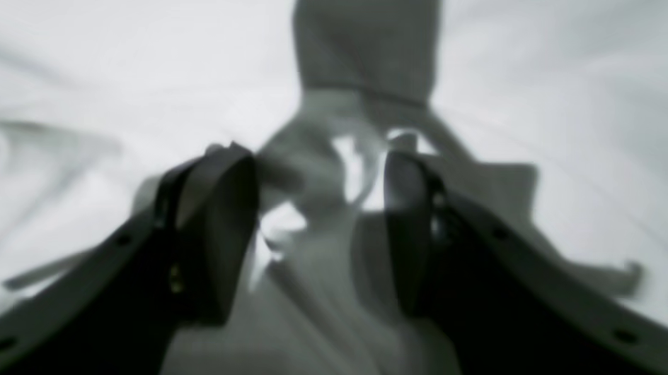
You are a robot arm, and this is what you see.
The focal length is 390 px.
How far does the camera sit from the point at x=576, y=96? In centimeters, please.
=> 13.5 cm
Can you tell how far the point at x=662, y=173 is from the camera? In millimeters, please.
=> 138 mm
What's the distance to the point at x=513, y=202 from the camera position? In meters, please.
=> 0.142 m
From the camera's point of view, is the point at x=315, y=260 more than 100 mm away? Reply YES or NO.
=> YES
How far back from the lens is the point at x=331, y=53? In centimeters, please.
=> 12.9 cm
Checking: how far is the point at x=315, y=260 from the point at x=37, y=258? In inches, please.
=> 4.1 in
